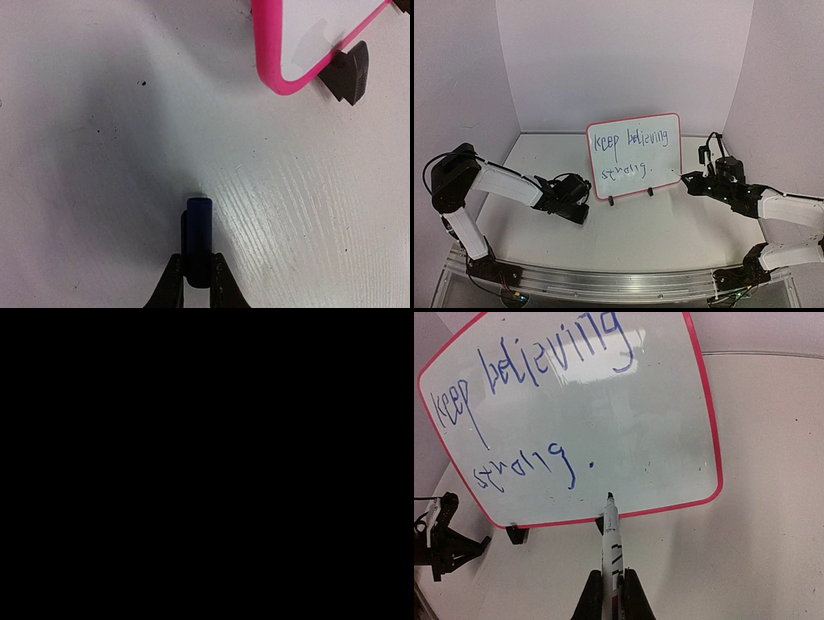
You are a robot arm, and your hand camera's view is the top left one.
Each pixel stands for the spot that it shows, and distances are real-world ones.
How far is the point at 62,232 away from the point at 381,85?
8.48 inches

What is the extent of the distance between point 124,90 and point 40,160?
5.9cm

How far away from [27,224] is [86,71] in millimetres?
92

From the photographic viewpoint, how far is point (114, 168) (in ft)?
0.318

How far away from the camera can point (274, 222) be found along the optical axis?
0.326 feet

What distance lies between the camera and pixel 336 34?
0.223ft

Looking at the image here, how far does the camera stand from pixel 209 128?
10.0 centimetres

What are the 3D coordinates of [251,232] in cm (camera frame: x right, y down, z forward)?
(2.5, 4.0, 9.9)

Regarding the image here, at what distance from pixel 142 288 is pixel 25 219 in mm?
76

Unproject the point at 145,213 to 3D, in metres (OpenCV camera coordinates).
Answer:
(-0.025, 0.030, 0.096)

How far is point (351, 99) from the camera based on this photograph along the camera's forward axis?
8.7cm

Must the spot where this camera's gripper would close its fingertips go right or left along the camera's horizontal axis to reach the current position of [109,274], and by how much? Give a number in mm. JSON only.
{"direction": "left", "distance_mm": 47}

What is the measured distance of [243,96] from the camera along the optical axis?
10.2 centimetres

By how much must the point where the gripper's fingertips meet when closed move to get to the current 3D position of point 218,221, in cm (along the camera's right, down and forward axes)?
(0.8, -1.9, 0.4)

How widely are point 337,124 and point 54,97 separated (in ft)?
0.511

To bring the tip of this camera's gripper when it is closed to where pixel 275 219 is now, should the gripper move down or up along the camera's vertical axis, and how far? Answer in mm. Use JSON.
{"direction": "up", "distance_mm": 18}

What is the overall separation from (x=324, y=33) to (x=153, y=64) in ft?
0.254

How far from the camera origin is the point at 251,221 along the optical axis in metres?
0.099

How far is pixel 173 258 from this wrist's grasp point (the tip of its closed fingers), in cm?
1.6

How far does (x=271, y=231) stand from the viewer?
99 mm

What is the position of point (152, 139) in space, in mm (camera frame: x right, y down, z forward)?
(-22, -5, 99)

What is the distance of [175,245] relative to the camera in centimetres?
9.6
